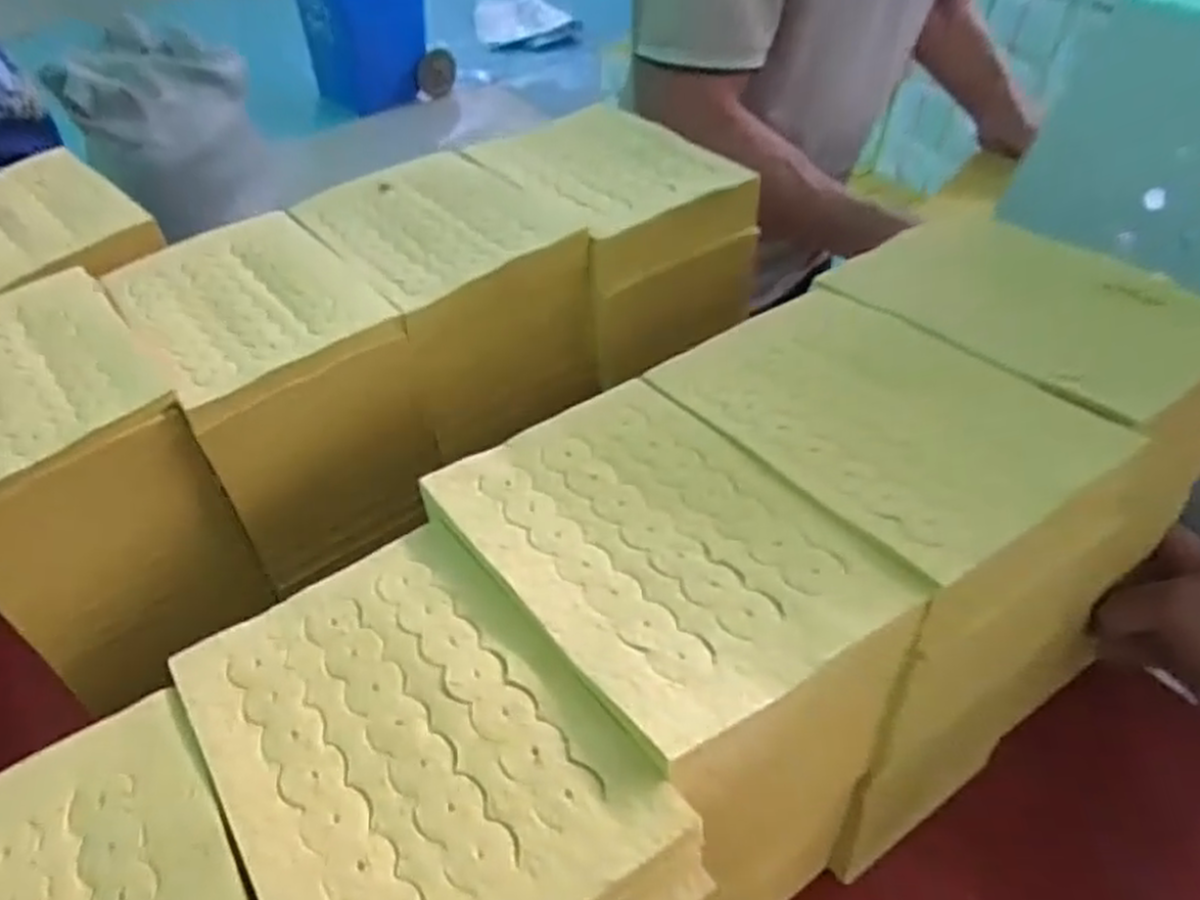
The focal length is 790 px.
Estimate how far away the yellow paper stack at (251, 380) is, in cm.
46.6
